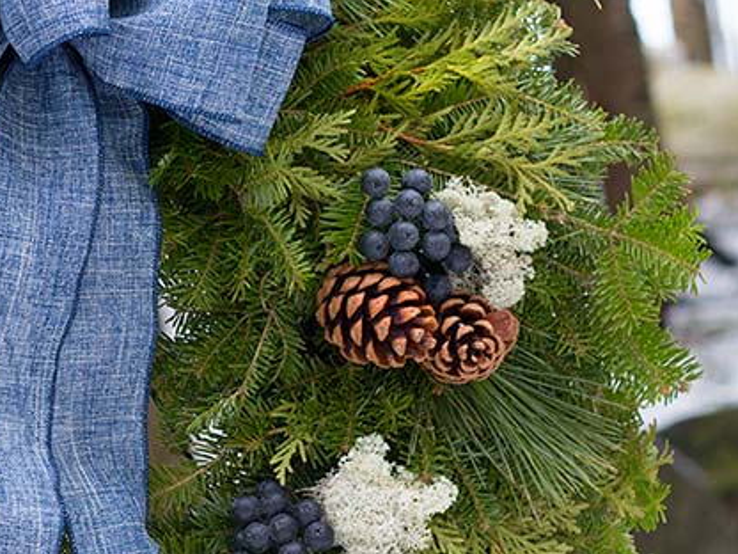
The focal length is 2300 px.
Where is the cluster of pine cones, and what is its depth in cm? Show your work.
Location: (412, 325)
Edges: (316, 300), (511, 350)
Size in the image = √((511 − 316)² + (350 − 300)²) = 201 px
True size ≈ 8.8 cm
Distance from the camera = focal length × true size / size in the image = 2300 × 8.8 / 201 = 100.7 cm
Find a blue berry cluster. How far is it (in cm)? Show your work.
Location: (412, 231)
Edges: (371, 171), (453, 290)
Size in the image = √((453 − 371)² + (290 − 171)²) = 145 px
True size ≈ 6.4 cm
Distance from the camera = focal length × true size / size in the image = 2300 × 6.4 / 145 = 101.5 cm
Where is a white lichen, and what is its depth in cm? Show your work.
Location: (380, 506)
Edges: (341, 459), (419, 553)
Size in the image = √((419 − 341)² + (553 − 459)²) = 122 px
True size ≈ 5.4 cm
Distance from the camera = focal length × true size / size in the image = 2300 × 5.4 / 122 = 101.8 cm
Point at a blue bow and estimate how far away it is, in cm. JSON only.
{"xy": [48, 166], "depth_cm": 103.1}
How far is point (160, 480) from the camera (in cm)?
104.5
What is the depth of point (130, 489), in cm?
103.0
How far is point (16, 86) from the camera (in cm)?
103.6
